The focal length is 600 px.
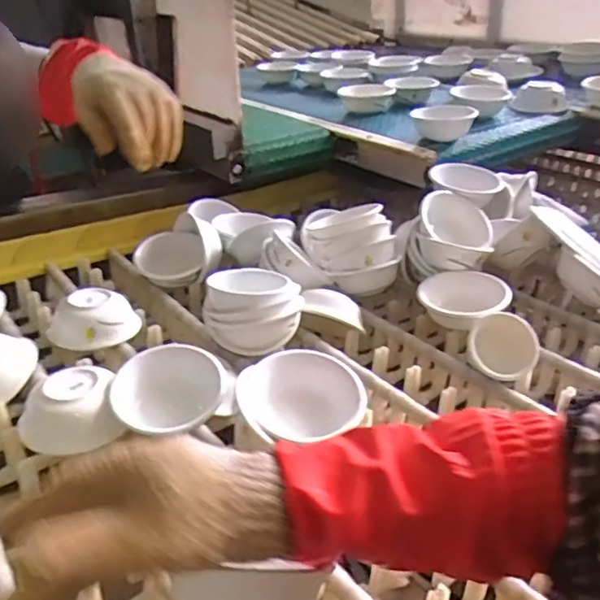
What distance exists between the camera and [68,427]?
0.569m

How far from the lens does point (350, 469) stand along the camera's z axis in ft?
1.142

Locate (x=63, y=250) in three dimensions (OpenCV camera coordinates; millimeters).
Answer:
(-385, -80, 976)

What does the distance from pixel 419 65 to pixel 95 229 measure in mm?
844

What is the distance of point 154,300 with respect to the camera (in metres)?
0.874

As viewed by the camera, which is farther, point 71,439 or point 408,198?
point 408,198

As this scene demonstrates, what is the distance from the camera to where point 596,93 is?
1097mm

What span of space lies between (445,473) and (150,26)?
1.035 m

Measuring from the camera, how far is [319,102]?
1302 mm

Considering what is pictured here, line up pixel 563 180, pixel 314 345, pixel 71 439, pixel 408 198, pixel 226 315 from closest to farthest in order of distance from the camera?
pixel 71 439
pixel 226 315
pixel 314 345
pixel 408 198
pixel 563 180

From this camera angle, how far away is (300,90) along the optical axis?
1398 mm

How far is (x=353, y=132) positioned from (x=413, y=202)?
185mm

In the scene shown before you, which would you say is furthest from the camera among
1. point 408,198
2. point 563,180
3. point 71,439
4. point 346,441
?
point 563,180

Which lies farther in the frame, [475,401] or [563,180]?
[563,180]

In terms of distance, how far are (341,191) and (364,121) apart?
5.97 inches

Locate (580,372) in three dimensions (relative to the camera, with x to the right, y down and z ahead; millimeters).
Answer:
(323, 84, 689)

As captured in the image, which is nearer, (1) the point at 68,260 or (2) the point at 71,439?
(2) the point at 71,439

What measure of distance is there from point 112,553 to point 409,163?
805 millimetres

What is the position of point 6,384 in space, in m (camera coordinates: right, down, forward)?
(-0.326, 0.094, 0.663)

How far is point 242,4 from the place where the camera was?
2165mm

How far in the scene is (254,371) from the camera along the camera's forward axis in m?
0.589

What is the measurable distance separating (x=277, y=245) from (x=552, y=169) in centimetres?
83.7

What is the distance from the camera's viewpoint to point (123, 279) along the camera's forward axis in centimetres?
94.7
